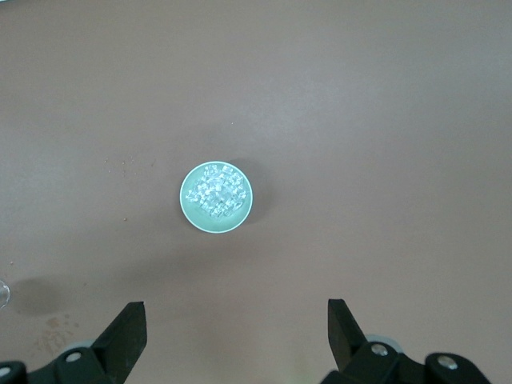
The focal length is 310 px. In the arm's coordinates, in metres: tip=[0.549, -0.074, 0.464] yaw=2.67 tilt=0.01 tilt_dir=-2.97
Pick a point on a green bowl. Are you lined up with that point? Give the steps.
Green bowl: at (202, 220)
Where the gripper would land: (249, 200)
Offset right in the picture ≈ -0.091 m
Offset up in the picture ≈ -0.040 m
Picture right, in the arm's axes = (cos(yaw), sin(yaw)) = (cos(2.67), sin(2.67)) = (-0.891, 0.454)
Picture up, in the arm's axes = (-sin(yaw), cos(yaw)) = (-0.454, -0.891)
Move = offset right · picture right + offset up · picture up = -0.091 · (-0.891, 0.454) + (-0.040) · (-0.454, -0.891) = (0.099, -0.006) m
New position = tip + move = (0.549, -0.074) + (0.099, -0.006) = (0.648, -0.080) m
Length of the move = √(0.099² + (-0.006)²) = 0.099 m
Lined up (within 0.02 m)? 0.099 ≥ 0.02, so no
